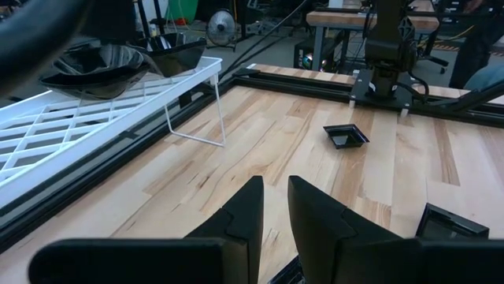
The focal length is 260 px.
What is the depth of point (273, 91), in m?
0.665
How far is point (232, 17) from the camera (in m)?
3.599
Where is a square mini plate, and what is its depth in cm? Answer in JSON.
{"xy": [347, 137], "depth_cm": 45.6}
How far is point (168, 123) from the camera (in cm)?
50.3
